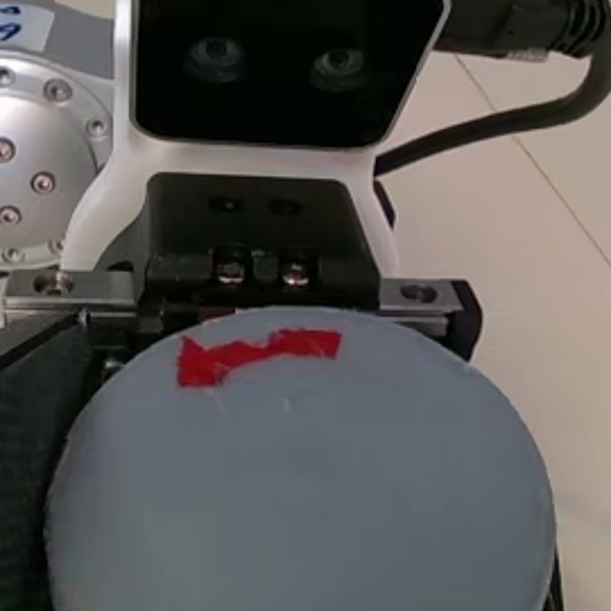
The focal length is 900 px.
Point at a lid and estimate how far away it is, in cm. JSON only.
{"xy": [299, 496], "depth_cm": 7.8}
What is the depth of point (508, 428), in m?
0.086
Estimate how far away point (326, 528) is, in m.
0.076
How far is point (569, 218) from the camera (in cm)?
46.5
